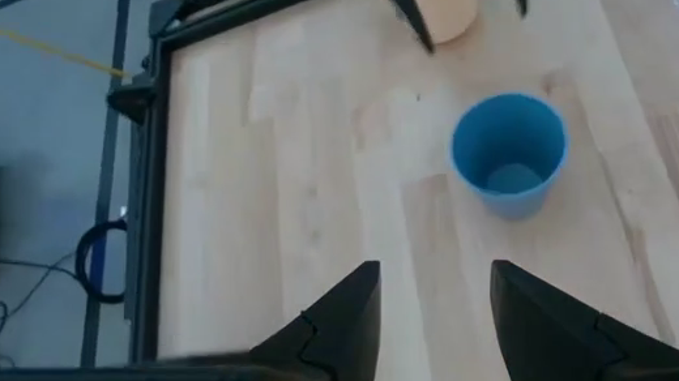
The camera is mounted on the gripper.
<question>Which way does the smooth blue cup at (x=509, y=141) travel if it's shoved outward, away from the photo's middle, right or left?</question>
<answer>Right.</answer>
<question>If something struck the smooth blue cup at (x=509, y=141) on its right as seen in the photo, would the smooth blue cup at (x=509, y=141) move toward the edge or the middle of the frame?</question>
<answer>The middle.</answer>
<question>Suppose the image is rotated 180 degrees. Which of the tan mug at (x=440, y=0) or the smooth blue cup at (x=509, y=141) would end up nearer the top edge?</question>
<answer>The smooth blue cup.</answer>
